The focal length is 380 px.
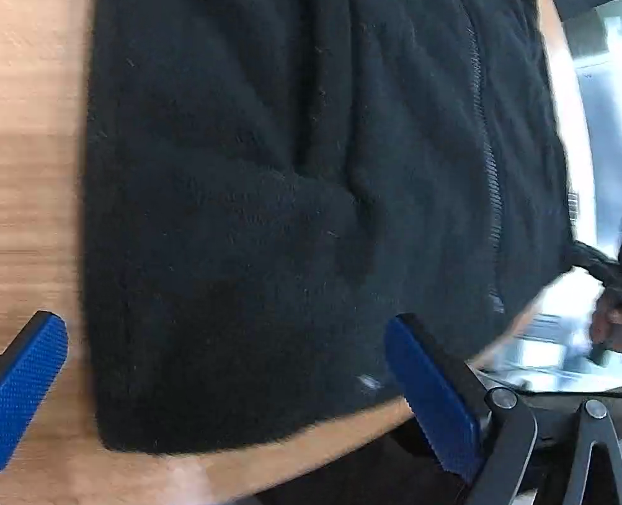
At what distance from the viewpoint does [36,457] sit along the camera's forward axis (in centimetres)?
10.1

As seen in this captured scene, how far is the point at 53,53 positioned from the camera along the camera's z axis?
0.307ft

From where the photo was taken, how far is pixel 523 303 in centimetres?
33.3

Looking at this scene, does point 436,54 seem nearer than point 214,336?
No

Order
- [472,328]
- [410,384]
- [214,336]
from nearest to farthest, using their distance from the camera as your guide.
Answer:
1. [410,384]
2. [214,336]
3. [472,328]

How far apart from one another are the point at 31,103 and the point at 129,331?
84 mm

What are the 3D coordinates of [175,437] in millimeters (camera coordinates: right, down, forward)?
(-49, 75, 133)

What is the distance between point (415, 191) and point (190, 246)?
129 mm

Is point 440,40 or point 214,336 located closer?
point 214,336

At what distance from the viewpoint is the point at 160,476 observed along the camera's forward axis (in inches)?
5.38

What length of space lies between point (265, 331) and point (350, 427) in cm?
10.5

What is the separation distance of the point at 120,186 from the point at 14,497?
132 millimetres

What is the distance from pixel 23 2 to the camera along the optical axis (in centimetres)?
8.2

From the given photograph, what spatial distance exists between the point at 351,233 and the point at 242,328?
2.57 inches

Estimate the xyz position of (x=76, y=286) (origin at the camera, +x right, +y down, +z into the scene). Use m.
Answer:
(-0.074, 0.013, 0.107)

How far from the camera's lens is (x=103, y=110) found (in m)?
0.10

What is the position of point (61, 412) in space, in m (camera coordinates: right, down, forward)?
(-0.084, 0.061, 0.108)

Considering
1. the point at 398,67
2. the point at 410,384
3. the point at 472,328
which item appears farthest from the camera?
the point at 472,328

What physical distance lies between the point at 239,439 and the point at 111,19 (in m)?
0.17

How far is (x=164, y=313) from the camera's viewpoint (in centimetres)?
12.4

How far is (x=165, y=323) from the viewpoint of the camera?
0.12 m

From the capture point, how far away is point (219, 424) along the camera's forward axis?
0.14m

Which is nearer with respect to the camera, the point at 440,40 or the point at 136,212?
the point at 136,212
